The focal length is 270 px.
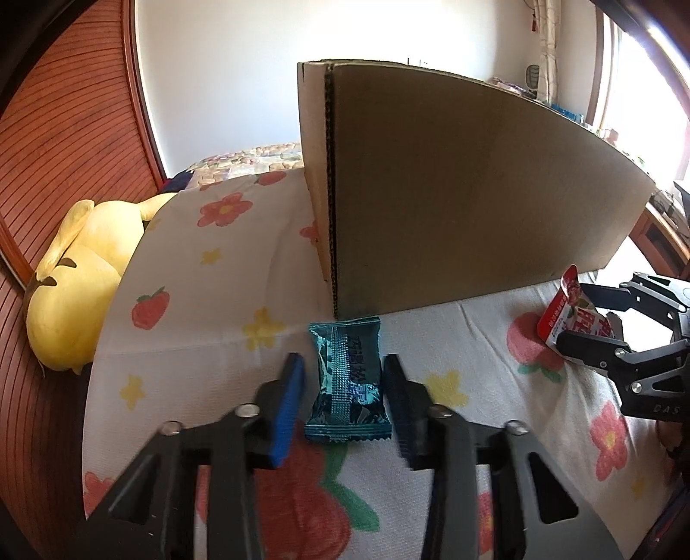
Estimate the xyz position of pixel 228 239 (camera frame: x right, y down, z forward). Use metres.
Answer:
(-0.086, -0.039, 0.184)

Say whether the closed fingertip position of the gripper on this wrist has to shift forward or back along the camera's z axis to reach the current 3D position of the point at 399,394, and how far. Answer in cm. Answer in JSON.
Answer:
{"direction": "back", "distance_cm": 4.3}

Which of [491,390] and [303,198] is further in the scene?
[303,198]

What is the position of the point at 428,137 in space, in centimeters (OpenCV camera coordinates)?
(2.5, -4.5, 6.5)

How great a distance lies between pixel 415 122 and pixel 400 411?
0.294 ft

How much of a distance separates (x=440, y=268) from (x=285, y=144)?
111.3cm

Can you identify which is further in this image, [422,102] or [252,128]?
[252,128]

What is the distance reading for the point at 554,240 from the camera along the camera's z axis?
116mm

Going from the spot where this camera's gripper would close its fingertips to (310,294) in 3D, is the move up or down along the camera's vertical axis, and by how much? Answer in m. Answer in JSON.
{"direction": "up", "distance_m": 0.033}

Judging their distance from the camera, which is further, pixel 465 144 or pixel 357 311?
pixel 357 311

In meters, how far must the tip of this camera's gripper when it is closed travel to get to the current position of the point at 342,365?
0.020

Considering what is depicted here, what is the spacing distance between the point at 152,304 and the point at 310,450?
0.137m

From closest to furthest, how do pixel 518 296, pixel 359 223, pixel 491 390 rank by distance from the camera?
1. pixel 359 223
2. pixel 491 390
3. pixel 518 296

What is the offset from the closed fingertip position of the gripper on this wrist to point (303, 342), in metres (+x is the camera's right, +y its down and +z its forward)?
(-0.020, -0.009, 0.001)

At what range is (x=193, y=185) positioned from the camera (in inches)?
27.88

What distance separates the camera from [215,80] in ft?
3.581

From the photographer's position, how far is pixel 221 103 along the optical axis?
122.9cm

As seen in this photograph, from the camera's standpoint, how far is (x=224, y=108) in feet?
4.140

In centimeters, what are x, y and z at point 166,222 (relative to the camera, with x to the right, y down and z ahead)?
(-16.6, -6.5, 20.4)

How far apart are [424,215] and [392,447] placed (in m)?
0.095

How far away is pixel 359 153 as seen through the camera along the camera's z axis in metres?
0.067

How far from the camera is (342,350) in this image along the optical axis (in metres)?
0.116

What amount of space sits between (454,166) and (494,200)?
0.027 metres

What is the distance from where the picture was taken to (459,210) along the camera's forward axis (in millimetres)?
90

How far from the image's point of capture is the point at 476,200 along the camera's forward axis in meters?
0.087

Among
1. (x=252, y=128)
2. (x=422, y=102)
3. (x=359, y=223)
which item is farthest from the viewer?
(x=252, y=128)

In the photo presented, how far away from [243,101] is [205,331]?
174.5 cm
